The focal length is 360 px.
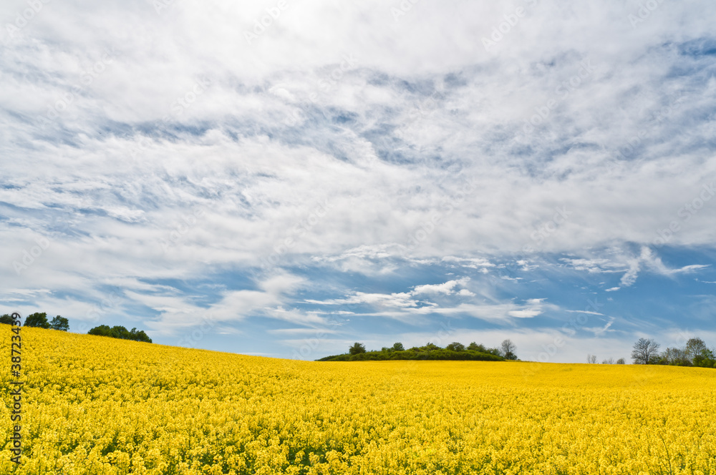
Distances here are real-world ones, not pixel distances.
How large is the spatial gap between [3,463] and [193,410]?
791 centimetres

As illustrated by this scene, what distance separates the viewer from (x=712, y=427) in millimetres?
17109

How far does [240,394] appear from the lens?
21.9 m

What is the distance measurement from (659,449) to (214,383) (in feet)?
77.5

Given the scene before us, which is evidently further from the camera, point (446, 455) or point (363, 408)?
point (363, 408)

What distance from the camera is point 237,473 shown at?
1144cm

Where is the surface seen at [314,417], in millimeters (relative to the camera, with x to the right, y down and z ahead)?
(-2039, 8476, 17094)

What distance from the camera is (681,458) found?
12.5m

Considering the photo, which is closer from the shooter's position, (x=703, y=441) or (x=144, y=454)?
(x=144, y=454)

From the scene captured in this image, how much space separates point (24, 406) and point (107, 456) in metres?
7.14

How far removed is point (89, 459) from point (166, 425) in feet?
13.8

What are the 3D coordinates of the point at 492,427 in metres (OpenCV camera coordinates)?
(6.15, 8.70, 16.62)

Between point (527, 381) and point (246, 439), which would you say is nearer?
point (246, 439)

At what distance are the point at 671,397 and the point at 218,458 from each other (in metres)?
31.1

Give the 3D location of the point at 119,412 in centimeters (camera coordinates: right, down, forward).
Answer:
(-959, 705, 1462)

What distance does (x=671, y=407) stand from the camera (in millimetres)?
21766

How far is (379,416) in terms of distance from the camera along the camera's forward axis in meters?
17.9

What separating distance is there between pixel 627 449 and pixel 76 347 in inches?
1400

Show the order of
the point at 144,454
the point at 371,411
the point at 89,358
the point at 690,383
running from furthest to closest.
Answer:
the point at 690,383, the point at 89,358, the point at 371,411, the point at 144,454

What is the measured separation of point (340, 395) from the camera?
920 inches

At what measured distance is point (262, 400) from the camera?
20312 millimetres

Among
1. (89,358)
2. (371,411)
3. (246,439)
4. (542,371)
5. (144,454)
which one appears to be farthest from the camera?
(542,371)

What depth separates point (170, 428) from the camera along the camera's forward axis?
13.6 metres
